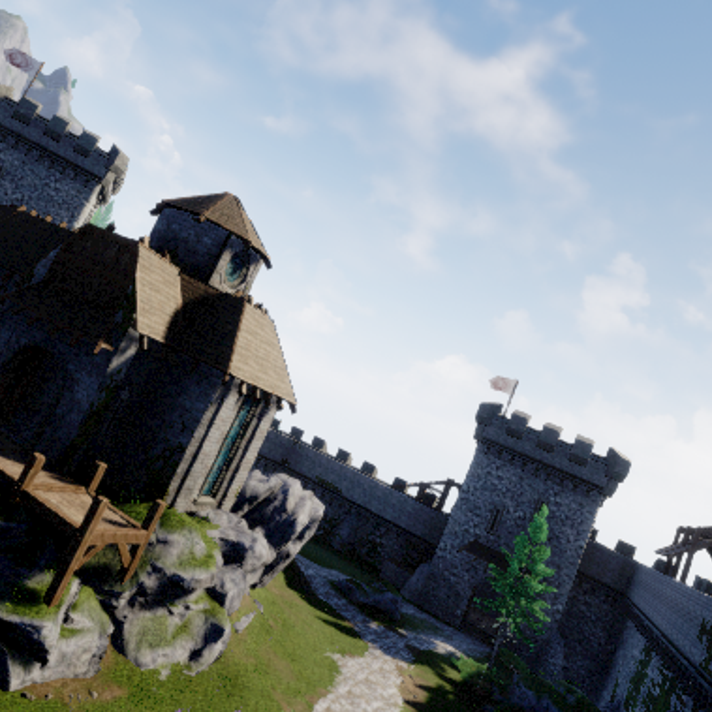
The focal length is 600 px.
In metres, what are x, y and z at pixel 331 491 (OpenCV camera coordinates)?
(-2.58, 12.43, 58.46)

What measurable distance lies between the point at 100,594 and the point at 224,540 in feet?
20.3

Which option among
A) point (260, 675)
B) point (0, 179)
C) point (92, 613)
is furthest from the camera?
point (0, 179)

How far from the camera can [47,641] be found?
17.1 metres

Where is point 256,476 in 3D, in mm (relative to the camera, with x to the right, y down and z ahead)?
(-5173, 5918, 30982)

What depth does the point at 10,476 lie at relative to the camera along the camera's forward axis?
19020mm

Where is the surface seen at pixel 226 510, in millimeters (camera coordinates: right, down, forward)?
(-6083, 6926, 28228)

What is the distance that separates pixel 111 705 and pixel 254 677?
6.52 m

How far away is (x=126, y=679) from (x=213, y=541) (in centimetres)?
553

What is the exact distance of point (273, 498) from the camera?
30.7 m

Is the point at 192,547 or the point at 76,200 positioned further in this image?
the point at 76,200

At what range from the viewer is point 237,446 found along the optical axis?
2740 cm

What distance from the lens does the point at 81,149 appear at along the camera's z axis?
153ft

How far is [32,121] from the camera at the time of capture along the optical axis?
4523cm

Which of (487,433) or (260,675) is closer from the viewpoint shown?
(260,675)

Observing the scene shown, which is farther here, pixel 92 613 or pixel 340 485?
pixel 340 485

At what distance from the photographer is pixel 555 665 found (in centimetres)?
4718

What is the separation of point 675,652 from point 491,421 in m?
24.4

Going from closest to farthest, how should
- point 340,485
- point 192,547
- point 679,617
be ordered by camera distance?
point 192,547
point 679,617
point 340,485

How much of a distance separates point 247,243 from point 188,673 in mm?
17220

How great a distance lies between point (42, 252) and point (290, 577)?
2374cm

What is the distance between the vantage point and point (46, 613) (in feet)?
57.0

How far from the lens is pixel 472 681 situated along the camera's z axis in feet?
119
